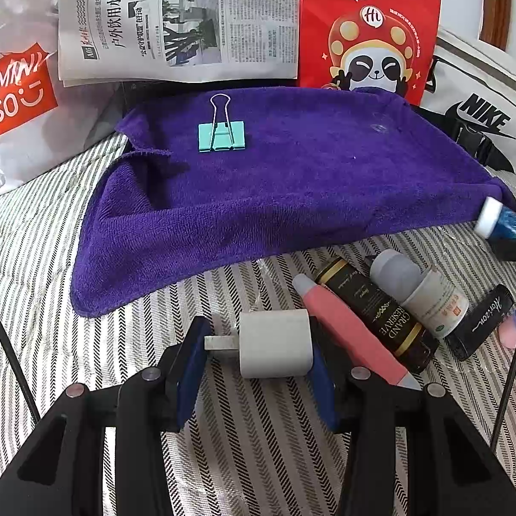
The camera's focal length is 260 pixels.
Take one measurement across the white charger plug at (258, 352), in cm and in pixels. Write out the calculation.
Real size ≈ 2.7 cm
Edge pixels: (256, 311), (260, 378)
Size in the image = √((260 - 256)² + (378 - 311)²) = 67 px
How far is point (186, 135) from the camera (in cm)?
23.6
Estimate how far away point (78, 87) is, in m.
0.18
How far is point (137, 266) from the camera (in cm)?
12.7
